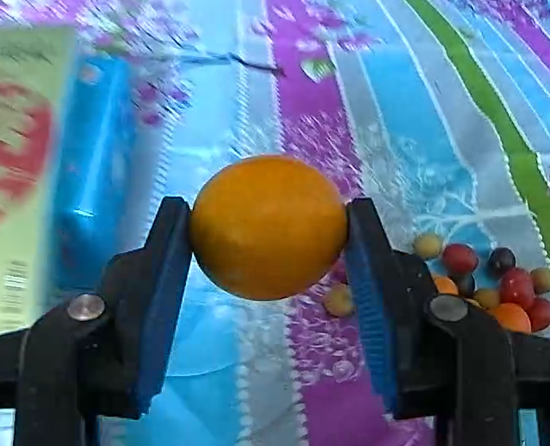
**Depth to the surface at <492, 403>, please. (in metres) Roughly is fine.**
Around 0.06 metres

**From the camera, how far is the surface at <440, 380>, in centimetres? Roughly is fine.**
Around 7 centimetres

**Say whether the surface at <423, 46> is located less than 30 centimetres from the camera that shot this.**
Nope

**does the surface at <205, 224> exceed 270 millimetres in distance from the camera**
Nope

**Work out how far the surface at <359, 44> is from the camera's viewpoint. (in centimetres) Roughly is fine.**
Around 61 centimetres

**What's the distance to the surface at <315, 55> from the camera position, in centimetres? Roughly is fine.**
Around 58 centimetres

